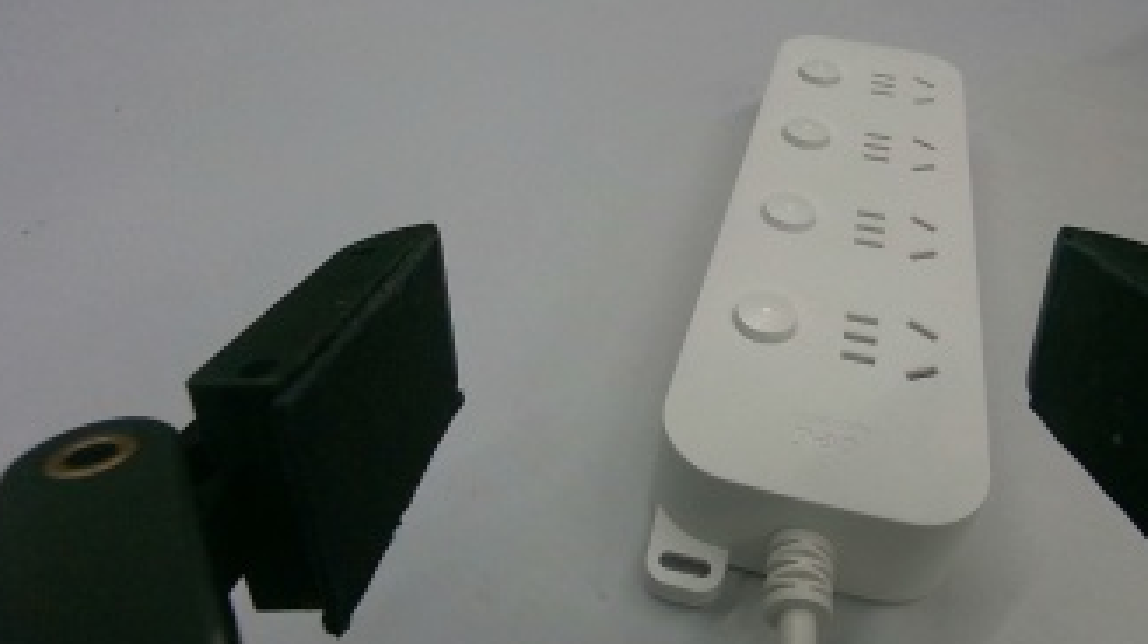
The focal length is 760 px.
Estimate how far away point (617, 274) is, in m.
0.230
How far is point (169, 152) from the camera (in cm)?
26.2
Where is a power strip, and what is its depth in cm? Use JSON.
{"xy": [827, 407], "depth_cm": 15.9}
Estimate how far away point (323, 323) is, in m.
0.078
